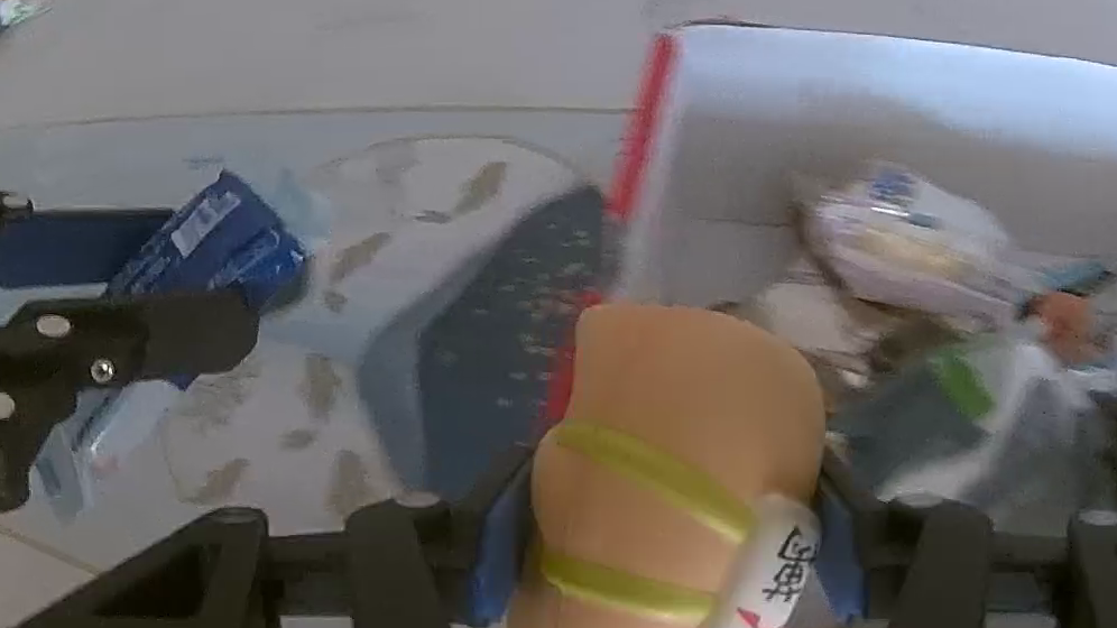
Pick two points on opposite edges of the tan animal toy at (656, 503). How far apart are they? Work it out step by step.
True size ≈ 4.0 cm
Edge pixels: (533, 482), (818, 532)
Size in the image = √((818 − 533)² + (532 − 482)²) = 289 px
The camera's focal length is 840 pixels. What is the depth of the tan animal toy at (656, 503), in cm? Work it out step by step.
Distance from the camera = focal length × true size / size in the image = 840 × 4.0 / 289 = 11.6 cm
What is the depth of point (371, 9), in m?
0.515
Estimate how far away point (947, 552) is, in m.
0.082
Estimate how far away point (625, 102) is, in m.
0.438
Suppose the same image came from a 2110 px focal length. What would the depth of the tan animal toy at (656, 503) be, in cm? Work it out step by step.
Distance from the camera = focal length × true size / size in the image = 2110 × 4.0 / 289 = 29.2 cm
